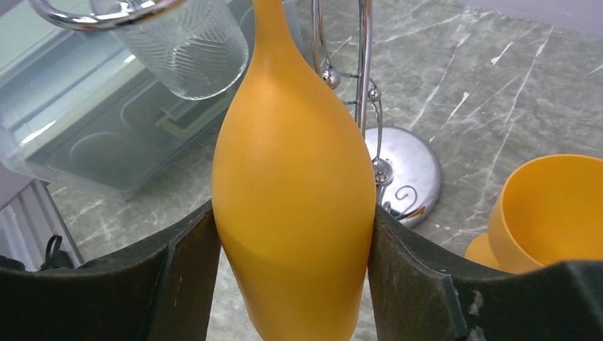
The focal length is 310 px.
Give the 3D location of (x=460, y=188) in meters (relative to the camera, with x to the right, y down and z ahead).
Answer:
(0.182, 0.023, 0.365)

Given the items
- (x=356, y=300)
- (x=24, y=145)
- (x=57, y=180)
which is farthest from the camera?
(x=57, y=180)

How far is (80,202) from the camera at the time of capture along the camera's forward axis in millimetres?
528

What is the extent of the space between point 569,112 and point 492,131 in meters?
0.089

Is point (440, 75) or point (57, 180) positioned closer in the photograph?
point (57, 180)

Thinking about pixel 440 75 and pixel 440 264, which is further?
pixel 440 75

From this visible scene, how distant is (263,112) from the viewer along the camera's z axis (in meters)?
0.097

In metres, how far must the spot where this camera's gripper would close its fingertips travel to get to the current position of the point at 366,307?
0.239

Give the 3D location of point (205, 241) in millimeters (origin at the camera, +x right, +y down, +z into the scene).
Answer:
(-37, 27, 112)

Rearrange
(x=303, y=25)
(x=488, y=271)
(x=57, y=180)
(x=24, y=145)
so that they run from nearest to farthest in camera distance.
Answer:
1. (x=488, y=271)
2. (x=24, y=145)
3. (x=57, y=180)
4. (x=303, y=25)

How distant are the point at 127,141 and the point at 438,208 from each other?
0.403 m

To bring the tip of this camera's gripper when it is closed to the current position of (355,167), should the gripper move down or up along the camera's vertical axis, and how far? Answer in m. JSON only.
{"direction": "up", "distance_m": 0.019}

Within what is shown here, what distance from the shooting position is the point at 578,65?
1.300 ft

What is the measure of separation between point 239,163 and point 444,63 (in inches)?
17.58

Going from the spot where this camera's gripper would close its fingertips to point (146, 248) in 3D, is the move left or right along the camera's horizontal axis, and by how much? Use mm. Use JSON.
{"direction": "left", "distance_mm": 40}

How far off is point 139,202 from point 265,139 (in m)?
0.474

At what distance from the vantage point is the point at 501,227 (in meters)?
0.190

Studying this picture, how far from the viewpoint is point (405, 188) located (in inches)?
14.54

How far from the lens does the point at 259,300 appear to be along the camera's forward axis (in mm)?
118

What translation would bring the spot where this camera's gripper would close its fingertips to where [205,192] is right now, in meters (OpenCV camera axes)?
(-0.148, 0.016, 0.316)

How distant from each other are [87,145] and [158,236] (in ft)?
1.156

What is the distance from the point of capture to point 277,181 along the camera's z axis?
0.321 feet

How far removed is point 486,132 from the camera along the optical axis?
1.274 feet

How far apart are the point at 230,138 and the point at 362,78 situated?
0.572 feet

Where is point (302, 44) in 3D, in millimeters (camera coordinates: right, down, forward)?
(-8, -212, 522)

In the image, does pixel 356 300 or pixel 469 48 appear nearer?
pixel 356 300

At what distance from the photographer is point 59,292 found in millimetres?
47
